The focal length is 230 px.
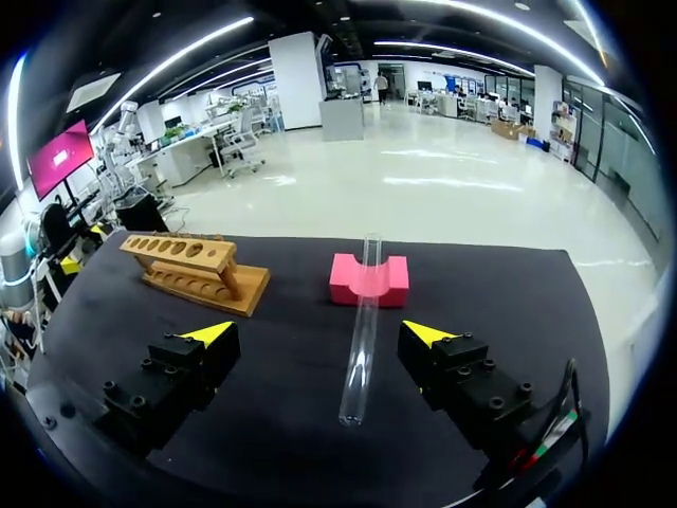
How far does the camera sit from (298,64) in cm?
349.2

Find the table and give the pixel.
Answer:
[270,386]

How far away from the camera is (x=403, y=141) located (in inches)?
123.97

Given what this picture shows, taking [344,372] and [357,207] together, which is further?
[357,207]

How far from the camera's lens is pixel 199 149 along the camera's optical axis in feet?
10.427

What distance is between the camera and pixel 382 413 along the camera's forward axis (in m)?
0.146

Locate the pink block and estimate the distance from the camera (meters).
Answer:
(348, 284), 0.219 meters

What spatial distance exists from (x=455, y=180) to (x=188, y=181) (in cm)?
386.8

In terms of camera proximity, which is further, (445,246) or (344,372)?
(445,246)

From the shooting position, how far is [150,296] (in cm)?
27.0

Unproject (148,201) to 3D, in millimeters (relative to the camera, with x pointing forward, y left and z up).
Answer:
(1479, 1540, 394)

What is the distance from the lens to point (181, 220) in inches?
83.03

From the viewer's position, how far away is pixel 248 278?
0.267 meters

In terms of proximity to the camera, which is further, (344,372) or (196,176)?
(196,176)

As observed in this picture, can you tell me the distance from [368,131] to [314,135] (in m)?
1.056

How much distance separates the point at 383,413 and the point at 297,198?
81.93 inches

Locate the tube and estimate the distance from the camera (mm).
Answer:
(360, 348), 191 mm

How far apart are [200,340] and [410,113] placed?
6.113 metres

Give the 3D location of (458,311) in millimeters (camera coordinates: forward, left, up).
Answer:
(209, -148, -72)

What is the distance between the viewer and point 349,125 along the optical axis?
10.637 ft
